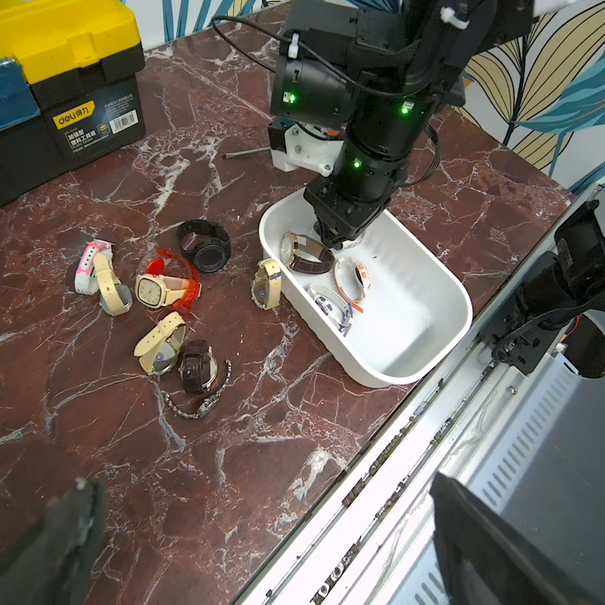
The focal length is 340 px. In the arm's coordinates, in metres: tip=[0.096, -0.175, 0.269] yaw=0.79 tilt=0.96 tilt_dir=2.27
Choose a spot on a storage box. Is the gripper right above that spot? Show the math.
Storage box: pixel (460, 314)
Going straight down, the gripper lands at: (232, 491)
Gap right in the image: about 0.250 m
Gap up in the image: about 0.166 m
Image right, in the arm's axes = (cos(yaw), sin(yaw)) = (cos(0.79), sin(0.79)) = (0.704, 0.710)
Image up, in the arm's axes = (-sin(yaw), cos(yaw)) = (-0.710, 0.704)
Move = gap right * image right + gap up * image up = 0.250 * (0.704, 0.710) + 0.166 * (-0.710, 0.704) = (0.058, 0.294) m
New position = tip + move = (0.096, -0.175) + (0.058, 0.294) = (0.154, 0.119) m
Length of the move = sqrt(0.058^2 + 0.294^2) = 0.300 m
Lined up (within 0.02 m)? 0.300 >= 0.02, so no
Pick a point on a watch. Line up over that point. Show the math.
Watch: pixel (306, 256)
Going straight down, the gripper lands at: (232, 491)
Gap right in the image: about 0.089 m
Gap up in the image: about 0.263 m
Image right, in the arm's axes = (cos(yaw), sin(yaw)) = (cos(0.79), sin(0.79)) = (0.704, 0.710)
Image up, in the arm's axes = (-sin(yaw), cos(yaw)) = (-0.710, 0.704)
Move = gap right * image right + gap up * image up = 0.089 * (0.704, 0.710) + 0.263 * (-0.710, 0.704) = (-0.124, 0.248) m
New position = tip + move = (0.096, -0.175) + (-0.124, 0.248) = (-0.028, 0.073) m
Length of the move = sqrt((-0.124)^2 + 0.248^2) = 0.277 m
Lined up before the move (within 0.02 m)? 0.277 >= 0.02, so no
